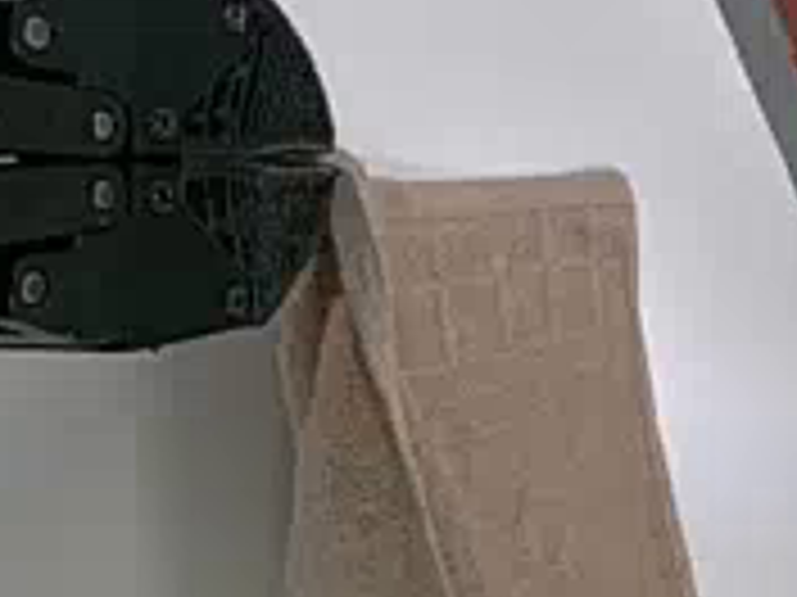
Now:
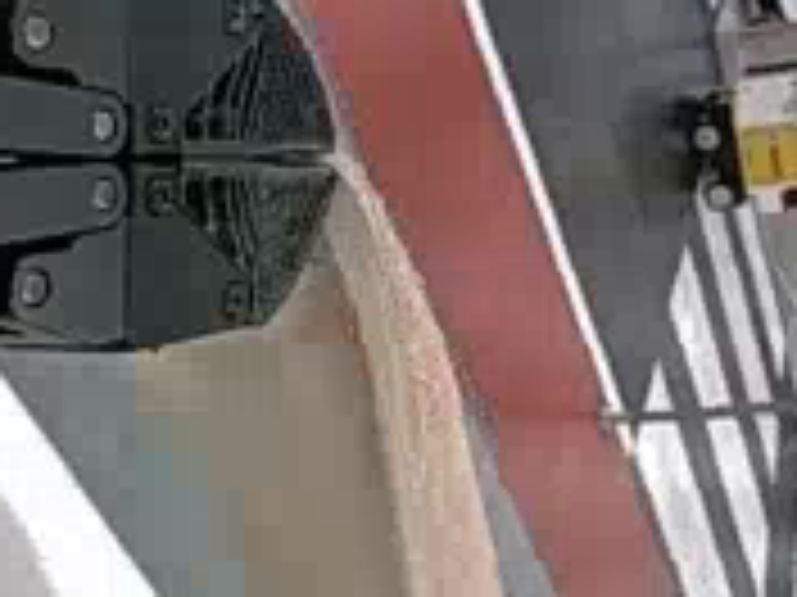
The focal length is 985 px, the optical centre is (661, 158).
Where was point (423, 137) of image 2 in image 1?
out of view
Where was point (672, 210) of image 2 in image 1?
out of view
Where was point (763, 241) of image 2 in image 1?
out of view
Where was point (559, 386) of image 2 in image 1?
out of view
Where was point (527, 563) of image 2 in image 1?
out of view
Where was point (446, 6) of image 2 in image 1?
out of view
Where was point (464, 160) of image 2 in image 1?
out of view
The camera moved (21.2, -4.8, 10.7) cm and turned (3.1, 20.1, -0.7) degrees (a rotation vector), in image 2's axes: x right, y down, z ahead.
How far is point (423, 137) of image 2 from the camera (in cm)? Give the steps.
In image 1: out of view, so can't triangulate
Depth ≈ 266.3 cm
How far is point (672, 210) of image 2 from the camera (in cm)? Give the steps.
In image 1: out of view, so can't triangulate
Depth ≈ 507.4 cm
